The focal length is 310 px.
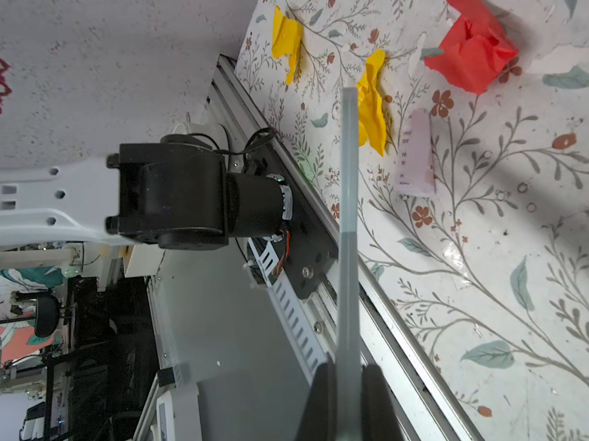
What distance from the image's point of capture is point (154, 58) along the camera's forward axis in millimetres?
514

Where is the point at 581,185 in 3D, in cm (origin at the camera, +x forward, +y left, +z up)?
(13.6, -14.9, 1.7)

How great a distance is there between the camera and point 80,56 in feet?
1.59

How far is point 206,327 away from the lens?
54.0cm

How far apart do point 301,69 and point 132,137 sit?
1.190 feet

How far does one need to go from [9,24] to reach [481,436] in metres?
0.63

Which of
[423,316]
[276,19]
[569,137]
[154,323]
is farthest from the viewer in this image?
[154,323]

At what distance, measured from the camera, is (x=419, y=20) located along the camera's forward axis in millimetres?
221

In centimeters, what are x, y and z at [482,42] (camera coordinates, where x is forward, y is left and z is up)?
(16.1, -11.0, 9.8)

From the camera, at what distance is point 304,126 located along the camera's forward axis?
1.113ft

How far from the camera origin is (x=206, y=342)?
0.54m

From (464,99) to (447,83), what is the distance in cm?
1.9

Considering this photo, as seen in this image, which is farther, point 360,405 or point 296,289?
point 296,289

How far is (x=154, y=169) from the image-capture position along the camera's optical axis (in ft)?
0.83

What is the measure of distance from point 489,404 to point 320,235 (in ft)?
0.58

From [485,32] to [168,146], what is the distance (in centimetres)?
23.1

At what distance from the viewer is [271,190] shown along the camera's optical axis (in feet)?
1.05

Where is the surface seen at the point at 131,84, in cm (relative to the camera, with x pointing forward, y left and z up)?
(52.6, 24.4, 19.9)

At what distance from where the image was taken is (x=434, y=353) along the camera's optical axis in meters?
0.21

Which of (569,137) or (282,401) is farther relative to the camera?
(282,401)

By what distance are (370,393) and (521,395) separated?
14.7 centimetres

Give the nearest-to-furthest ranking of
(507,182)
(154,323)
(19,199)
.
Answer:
(507,182), (19,199), (154,323)

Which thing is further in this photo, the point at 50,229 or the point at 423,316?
the point at 50,229
